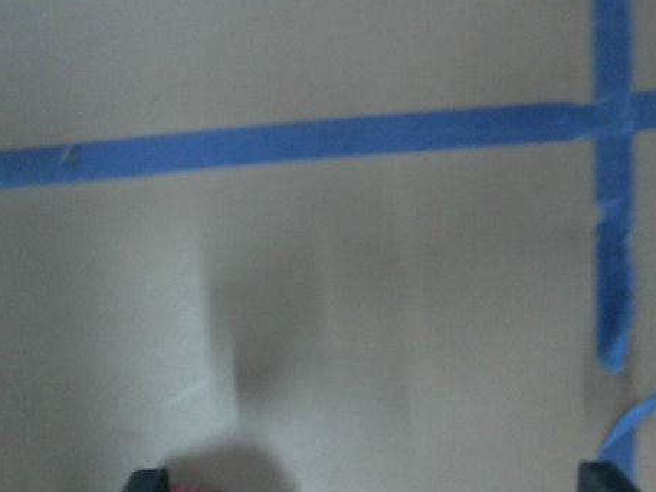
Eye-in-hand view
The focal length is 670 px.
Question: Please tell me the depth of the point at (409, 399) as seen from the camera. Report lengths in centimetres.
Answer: 17.4 cm

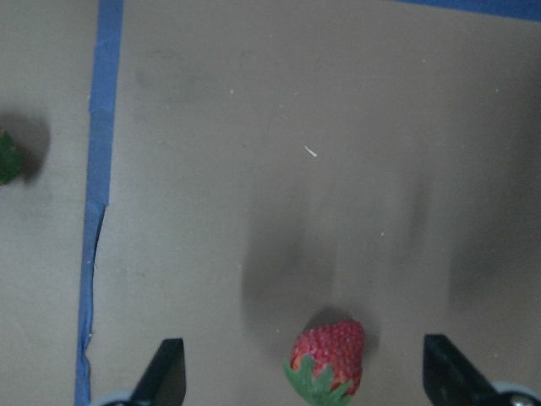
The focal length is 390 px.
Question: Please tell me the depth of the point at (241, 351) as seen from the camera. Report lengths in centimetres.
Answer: 18.3 cm

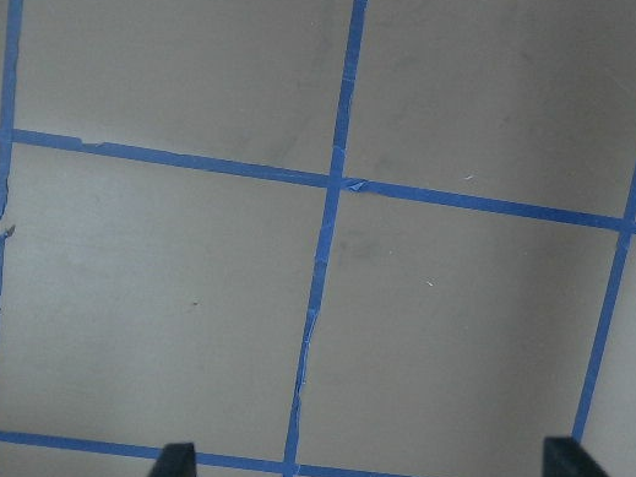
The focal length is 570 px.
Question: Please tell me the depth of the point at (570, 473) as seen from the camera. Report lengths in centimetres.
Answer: 12.8 cm

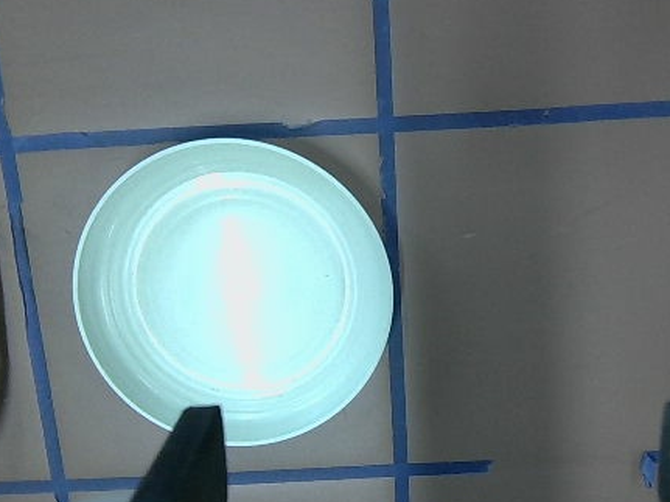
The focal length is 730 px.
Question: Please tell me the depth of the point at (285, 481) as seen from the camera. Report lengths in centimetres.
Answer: 51.1 cm

